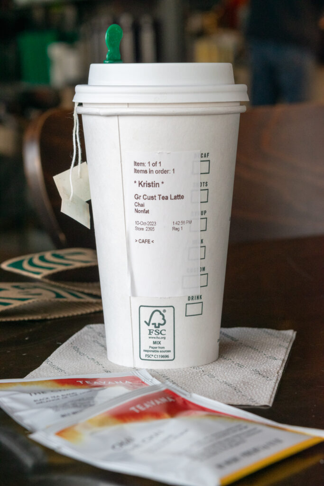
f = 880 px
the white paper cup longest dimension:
15.6 centimeters
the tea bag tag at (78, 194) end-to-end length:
3.2 centimeters
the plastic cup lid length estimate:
8.4 centimeters
